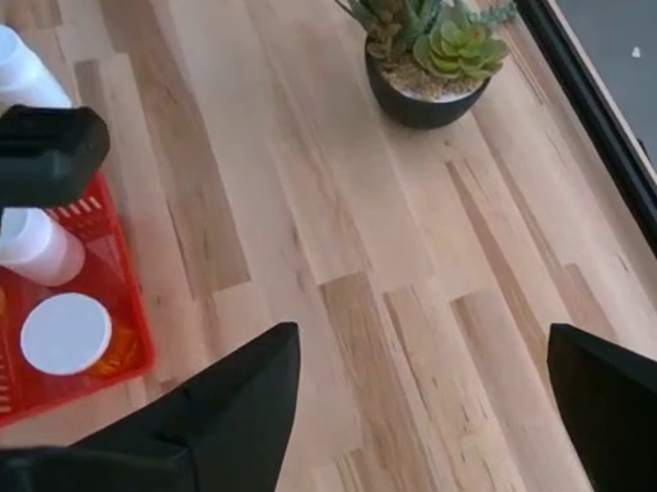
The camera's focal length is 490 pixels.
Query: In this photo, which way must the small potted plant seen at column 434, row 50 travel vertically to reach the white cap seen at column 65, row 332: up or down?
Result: Down.
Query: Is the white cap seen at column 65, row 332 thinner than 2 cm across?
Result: No.
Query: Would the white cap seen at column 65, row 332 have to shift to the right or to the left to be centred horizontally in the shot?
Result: Right.
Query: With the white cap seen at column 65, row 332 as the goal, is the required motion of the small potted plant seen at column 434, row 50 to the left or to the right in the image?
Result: Left.
